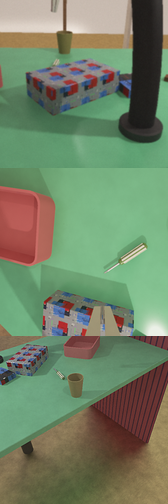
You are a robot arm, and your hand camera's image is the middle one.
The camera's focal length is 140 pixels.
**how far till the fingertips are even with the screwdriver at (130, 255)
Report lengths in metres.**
0.164

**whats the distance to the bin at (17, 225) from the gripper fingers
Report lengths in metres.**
0.351

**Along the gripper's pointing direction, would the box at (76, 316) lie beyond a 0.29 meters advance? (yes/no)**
No.

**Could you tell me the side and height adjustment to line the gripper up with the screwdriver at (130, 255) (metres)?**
right by 0.065, up by 0.028

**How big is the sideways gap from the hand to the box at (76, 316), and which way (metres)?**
left by 0.058

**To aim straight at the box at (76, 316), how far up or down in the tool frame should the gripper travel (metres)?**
down by 0.113

